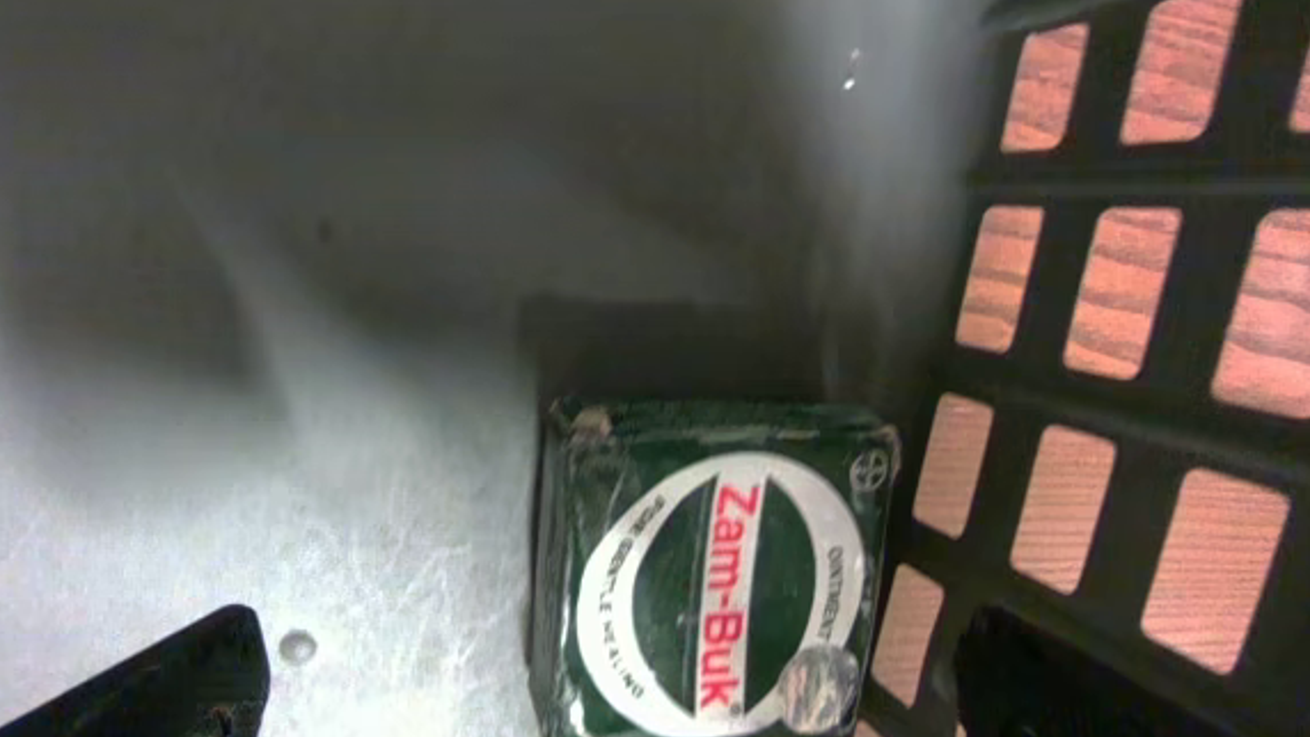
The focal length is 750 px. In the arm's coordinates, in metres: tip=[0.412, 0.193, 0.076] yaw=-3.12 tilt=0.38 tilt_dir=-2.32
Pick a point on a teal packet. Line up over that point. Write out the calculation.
Teal packet: at (708, 545)
Where the gripper would land: (543, 543)
Gap right in the picture ≈ 0.030 m
Gap up in the picture ≈ -0.002 m
Picture right, in the arm's axes = (cos(yaw), sin(yaw)) = (cos(-3.12), sin(-3.12)) = (-1.000, -0.022)
Picture up, in the arm's axes = (-sin(yaw), cos(yaw)) = (0.022, -1.000)
Move = gap right * picture right + gap up * picture up = 0.030 * (-1.000, -0.022) + (-0.002) * (0.022, -1.000) = (-0.030, 0.001) m
Goal = tip + move = (0.412, 0.193) + (-0.030, 0.001) = (0.382, 0.194) m
Distance to move = sqrt((-0.030)^2 + 0.001^2) = 0.030 m
Lined up before the move (within 0.02 m)? 0.030 >= 0.02, so no
